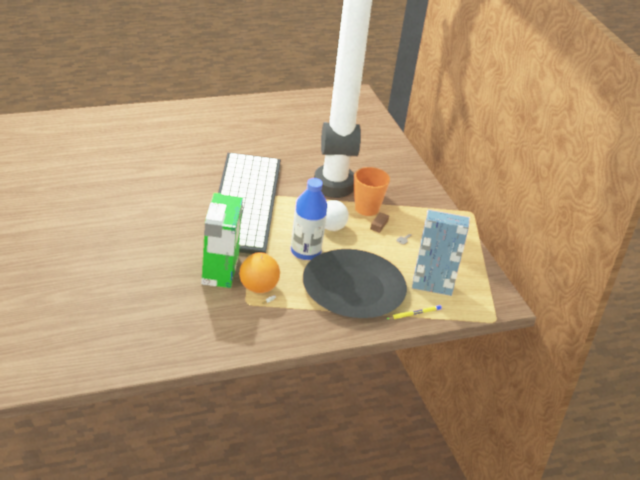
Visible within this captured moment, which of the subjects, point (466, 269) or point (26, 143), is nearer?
point (466, 269)

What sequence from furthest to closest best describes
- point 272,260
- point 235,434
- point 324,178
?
1. point 235,434
2. point 324,178
3. point 272,260

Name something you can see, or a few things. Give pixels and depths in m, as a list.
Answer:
- box (221,240): 2.101 m
- block (379,222): 2.380 m

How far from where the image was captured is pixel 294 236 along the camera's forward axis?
88.75 inches

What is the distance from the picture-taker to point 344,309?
84.46 inches

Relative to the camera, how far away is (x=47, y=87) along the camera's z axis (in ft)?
14.196

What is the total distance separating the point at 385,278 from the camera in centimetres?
224.2

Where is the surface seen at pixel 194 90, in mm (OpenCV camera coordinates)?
(-527, -628, 4439)

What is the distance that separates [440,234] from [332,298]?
10.16 inches

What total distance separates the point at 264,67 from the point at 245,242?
2504mm

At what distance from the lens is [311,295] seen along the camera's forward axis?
2160mm

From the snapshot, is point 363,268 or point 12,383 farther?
point 363,268

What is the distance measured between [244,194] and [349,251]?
0.293m

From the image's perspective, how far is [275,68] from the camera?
4662 mm

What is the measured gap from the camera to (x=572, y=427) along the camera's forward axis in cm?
316.4

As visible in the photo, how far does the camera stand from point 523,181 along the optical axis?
2472mm

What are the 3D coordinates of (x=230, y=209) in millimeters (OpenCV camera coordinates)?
(-180, -61, 2122)

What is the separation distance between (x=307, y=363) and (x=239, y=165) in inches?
24.59
